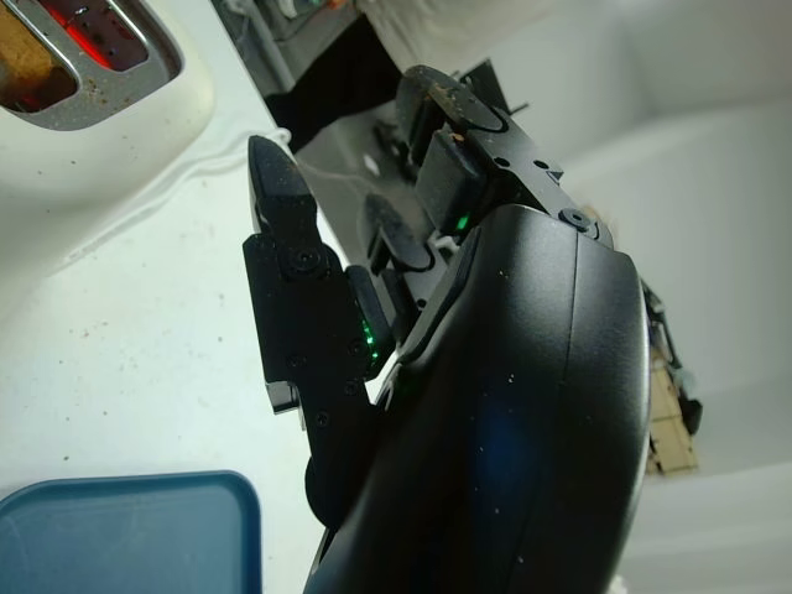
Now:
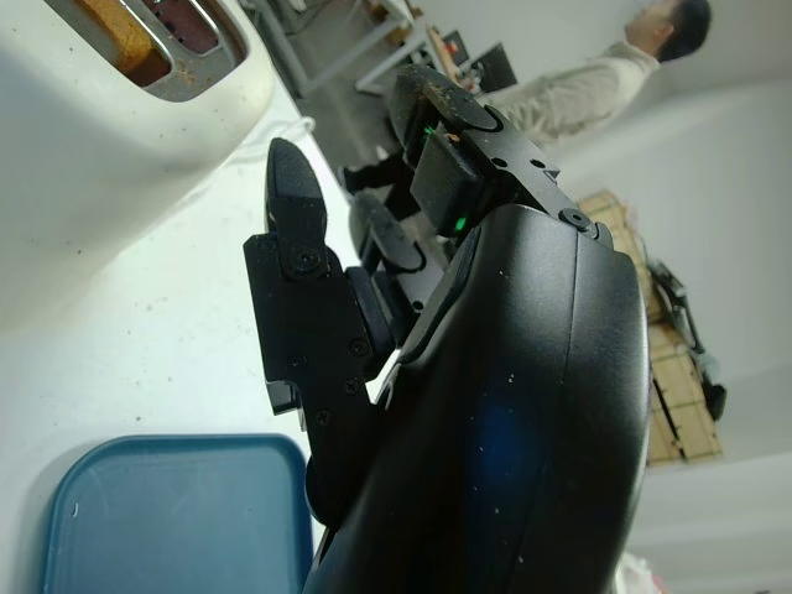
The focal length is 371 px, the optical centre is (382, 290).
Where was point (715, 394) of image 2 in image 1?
[692, 408]
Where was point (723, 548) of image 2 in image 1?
[698, 562]
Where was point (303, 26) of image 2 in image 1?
[293, 33]
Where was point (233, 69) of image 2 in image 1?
[161, 87]
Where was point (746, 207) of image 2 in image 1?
[723, 226]
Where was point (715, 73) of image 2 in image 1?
[695, 96]
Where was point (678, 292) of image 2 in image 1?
[656, 308]
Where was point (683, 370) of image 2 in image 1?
[661, 385]
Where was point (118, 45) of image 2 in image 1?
[6, 65]
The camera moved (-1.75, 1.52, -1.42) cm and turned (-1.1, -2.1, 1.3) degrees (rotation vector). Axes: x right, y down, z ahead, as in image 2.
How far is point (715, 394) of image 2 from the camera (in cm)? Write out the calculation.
In image 1: (692, 408)
Lens distortion: small
Without the rotation = (692, 408) rotated by (1.1, 2.1, -1.3) degrees = (717, 396)
Shift in x = 717 - 715 = 2 px, too small to triangulate
Estimated depth ~ 262.3 cm
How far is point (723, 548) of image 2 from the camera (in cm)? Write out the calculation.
In image 1: (698, 562)
Lens distortion: too large to triangulate
Estimated depth ~ 271.8 cm
